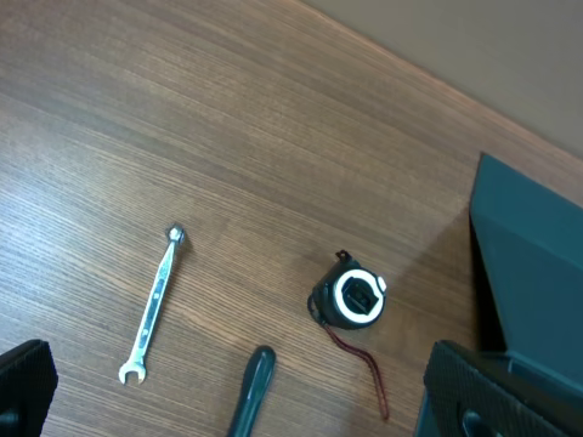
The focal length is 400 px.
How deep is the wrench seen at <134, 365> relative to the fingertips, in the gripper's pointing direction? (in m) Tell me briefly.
Approx. 0.152 m.

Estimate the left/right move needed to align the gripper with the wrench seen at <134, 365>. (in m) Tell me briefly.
Best guess: 0.084 m left.

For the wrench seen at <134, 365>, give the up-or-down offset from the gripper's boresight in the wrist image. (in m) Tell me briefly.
0.163 m down relative to the gripper axis.

